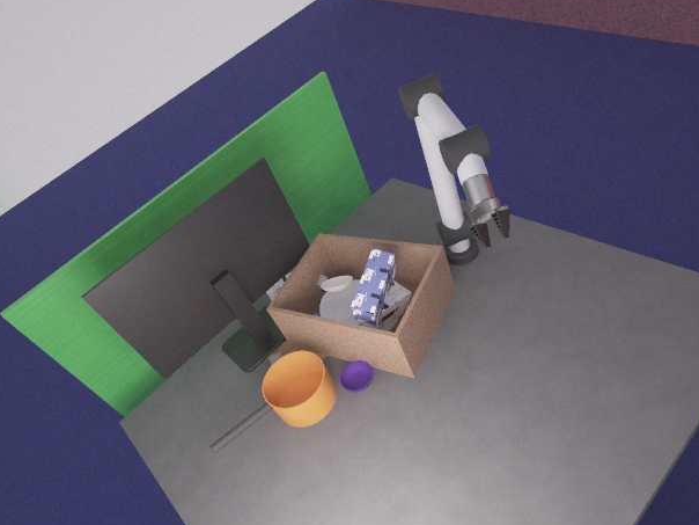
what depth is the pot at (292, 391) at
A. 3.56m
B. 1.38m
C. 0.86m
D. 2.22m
B
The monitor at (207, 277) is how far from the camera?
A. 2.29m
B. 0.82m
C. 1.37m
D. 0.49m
C
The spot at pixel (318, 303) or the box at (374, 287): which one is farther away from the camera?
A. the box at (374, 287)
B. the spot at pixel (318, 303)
B
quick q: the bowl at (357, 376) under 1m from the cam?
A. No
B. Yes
A
